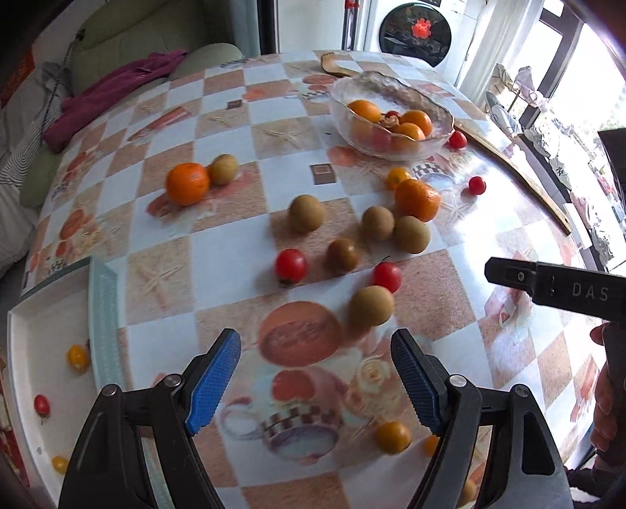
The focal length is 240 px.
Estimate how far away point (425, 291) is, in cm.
16.3
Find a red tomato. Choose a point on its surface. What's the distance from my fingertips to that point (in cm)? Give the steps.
Where the fingertips would meet: at (314, 330), depth ≈ 13.1 cm
Red tomato: at (385, 274), depth ≈ 15.0 cm
Ahead = object depth − fingertip depth = 15.0 − 13.1 = 1.9 cm
Right of the fingertips ≈ 4.6 cm
Down from the fingertips ≈ -3.0 cm
Total distance = √(ahead² + right² + down²) = √(1.9² + 4.6² + (-3.0)²) = 5.8 cm
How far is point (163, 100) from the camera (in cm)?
26.3
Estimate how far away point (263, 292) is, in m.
0.158
